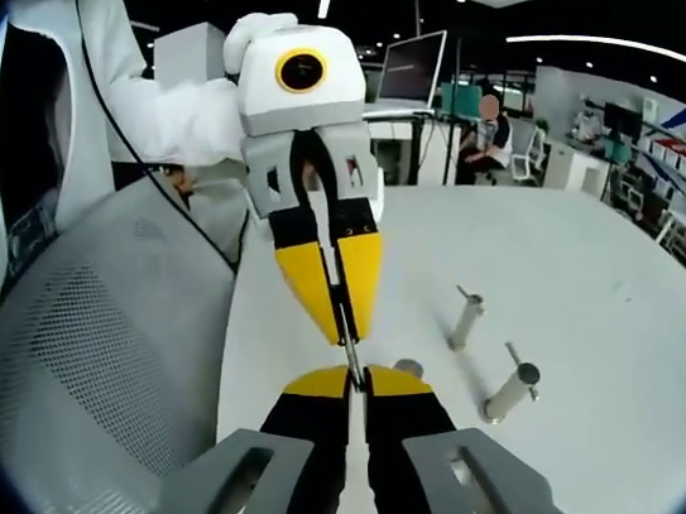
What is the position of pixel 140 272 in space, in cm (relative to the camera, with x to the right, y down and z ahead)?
(-18.8, 1.6, 19.8)

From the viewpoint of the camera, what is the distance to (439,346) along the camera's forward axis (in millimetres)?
238

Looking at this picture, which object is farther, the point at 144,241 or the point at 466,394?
the point at 144,241

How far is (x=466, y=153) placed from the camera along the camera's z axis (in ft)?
6.740

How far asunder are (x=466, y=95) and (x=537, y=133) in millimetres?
1931

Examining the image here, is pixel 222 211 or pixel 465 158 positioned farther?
pixel 465 158

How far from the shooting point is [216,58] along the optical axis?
127.51 inches

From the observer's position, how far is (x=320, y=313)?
115 mm

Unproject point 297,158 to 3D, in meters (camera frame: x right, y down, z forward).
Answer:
(-0.028, -0.061, 0.159)

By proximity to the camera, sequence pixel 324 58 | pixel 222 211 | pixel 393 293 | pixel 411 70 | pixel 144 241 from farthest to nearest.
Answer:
pixel 222 211
pixel 411 70
pixel 393 293
pixel 144 241
pixel 324 58

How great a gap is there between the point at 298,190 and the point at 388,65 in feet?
3.003

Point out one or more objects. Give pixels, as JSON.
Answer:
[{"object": "thin cotter pin", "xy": [353, 358]}]

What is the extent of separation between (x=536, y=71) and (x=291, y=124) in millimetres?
6287

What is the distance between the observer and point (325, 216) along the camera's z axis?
18.32 inches

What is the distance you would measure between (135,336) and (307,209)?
0.599 feet

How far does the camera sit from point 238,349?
0.771ft

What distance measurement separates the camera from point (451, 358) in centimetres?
22.6

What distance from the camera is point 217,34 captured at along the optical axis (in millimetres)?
3042
